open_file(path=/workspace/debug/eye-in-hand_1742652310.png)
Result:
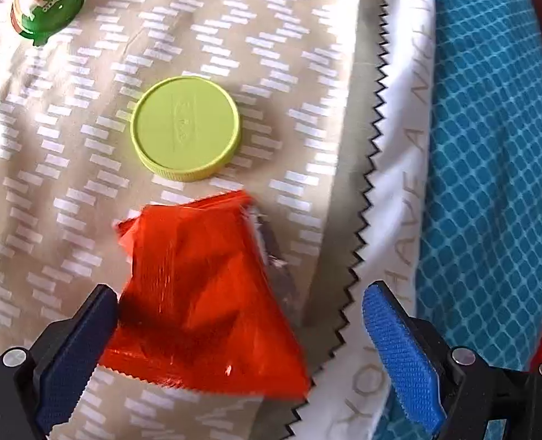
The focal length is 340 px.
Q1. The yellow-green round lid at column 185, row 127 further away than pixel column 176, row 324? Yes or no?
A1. Yes.

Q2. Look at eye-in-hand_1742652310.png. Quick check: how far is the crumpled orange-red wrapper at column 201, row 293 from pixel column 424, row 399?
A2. approx 3.0 inches

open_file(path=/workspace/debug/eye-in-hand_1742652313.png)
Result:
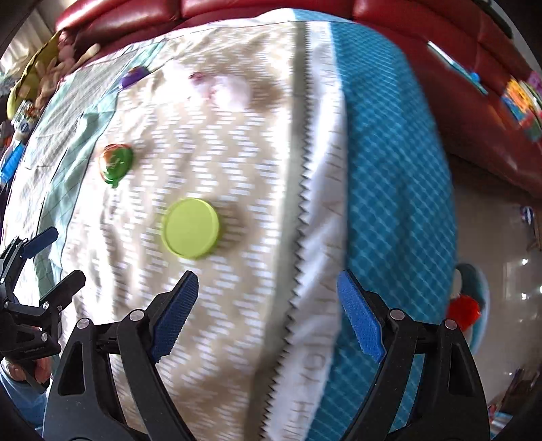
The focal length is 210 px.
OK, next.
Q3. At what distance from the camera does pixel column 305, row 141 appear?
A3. Depth: 7.5 inches.

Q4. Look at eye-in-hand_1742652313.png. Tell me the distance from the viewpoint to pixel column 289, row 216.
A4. 6.8 inches, roughly.

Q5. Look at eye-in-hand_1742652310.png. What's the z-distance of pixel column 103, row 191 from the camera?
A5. Pixel column 103, row 191 sits about 6.0 inches away.

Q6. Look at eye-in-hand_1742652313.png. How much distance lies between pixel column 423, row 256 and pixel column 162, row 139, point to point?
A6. That's roughly 12.2 inches.

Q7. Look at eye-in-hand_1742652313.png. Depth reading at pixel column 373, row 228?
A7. 6.7 inches, roughly.

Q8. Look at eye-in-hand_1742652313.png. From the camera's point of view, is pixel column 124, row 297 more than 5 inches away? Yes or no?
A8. Yes.

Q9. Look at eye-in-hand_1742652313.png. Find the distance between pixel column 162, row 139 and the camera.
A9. That's 8.2 inches.

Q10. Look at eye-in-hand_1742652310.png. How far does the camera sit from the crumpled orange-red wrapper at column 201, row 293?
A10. The crumpled orange-red wrapper at column 201, row 293 sits about 4.4 inches away.

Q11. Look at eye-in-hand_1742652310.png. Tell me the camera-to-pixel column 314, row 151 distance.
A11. Estimated at 6.8 inches.

